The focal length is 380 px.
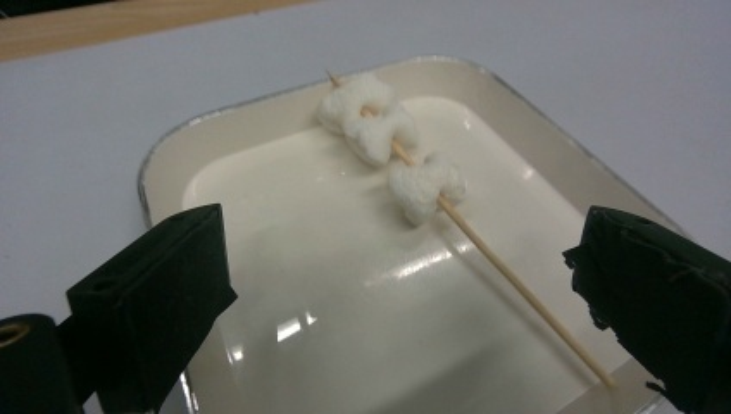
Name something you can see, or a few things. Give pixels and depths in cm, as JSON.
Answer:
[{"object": "marshmallow skewer", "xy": [406, 161], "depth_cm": 14.7}]

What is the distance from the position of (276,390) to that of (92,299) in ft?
0.209

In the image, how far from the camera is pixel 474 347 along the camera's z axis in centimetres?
11.3

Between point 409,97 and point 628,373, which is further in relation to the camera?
point 409,97

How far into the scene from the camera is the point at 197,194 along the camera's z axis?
0.143 meters

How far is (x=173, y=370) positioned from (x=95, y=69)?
19.0 centimetres

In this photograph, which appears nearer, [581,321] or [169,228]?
[169,228]

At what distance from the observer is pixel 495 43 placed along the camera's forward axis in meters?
0.221

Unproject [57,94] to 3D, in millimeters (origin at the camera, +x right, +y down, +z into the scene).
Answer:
(-149, -55, 180)

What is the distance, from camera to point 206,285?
80mm

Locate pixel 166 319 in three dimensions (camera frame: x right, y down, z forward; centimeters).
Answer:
(-3.6, 2.0, 6.7)

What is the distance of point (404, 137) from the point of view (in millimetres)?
149

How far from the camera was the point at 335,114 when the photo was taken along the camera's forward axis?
0.154 m

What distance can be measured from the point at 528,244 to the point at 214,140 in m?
0.126

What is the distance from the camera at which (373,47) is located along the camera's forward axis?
0.214 metres

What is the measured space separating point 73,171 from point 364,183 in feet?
0.388

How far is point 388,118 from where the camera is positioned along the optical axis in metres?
0.144
